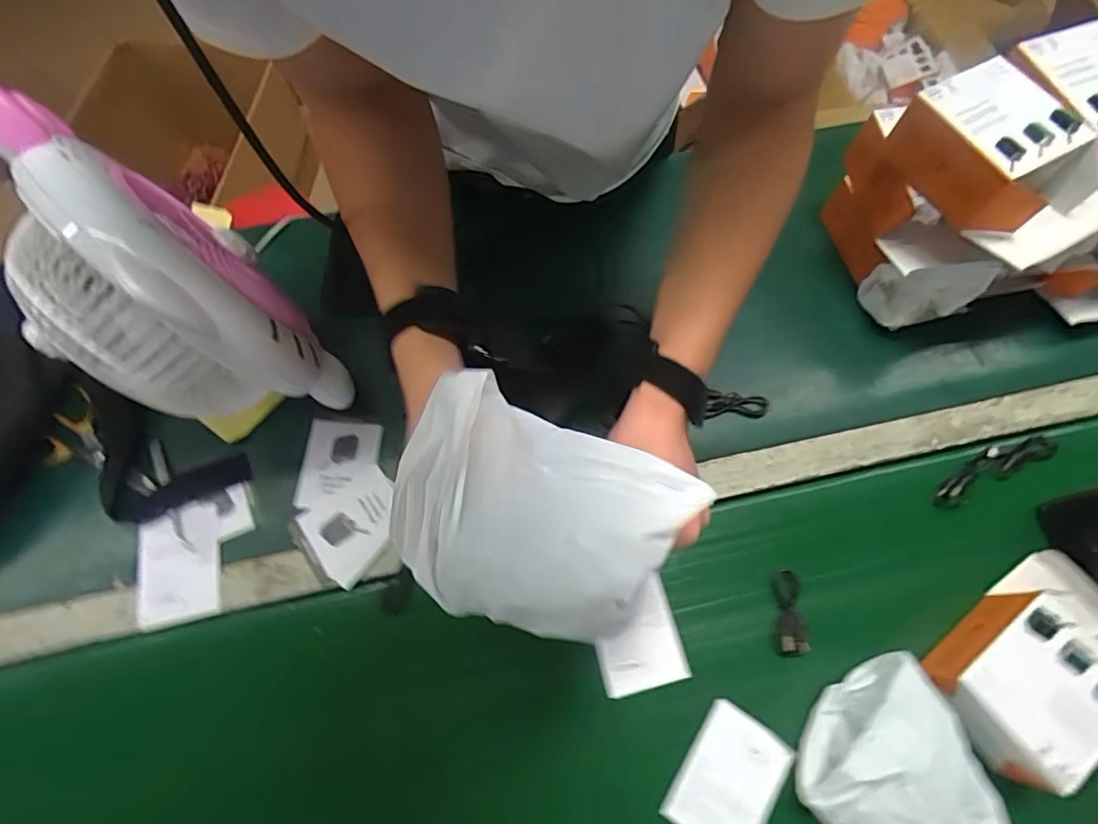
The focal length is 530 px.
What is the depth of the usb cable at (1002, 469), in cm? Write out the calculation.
Endpoints: (932, 501), (1053, 438)
Actual size ≈ 13.7 cm
Size in the image = √((1053 - 932)² + (501 - 438)²) = 136 px
Distance = focal length × actual size / size in the image = 530 × 13.7 / 136 = 53.4 cm
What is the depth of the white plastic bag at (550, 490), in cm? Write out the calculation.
Endpoints: (407, 441), (659, 572)
Actual size ≈ 14.1 cm
Size in the image = √((659 - 407)² + (572 - 441)²) = 284 px
Distance = focal length × actual size / size in the image = 530 × 14.1 / 284 = 26.3 cm
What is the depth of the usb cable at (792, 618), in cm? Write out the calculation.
Endpoints: (782, 570), (795, 656)
Actual size ≈ 8.0 cm
Size in the image = √((795 - 782)² + (656 - 570)²) = 87 px
Distance = focal length × actual size / size in the image = 530 × 8.0 / 87 = 48.7 cm
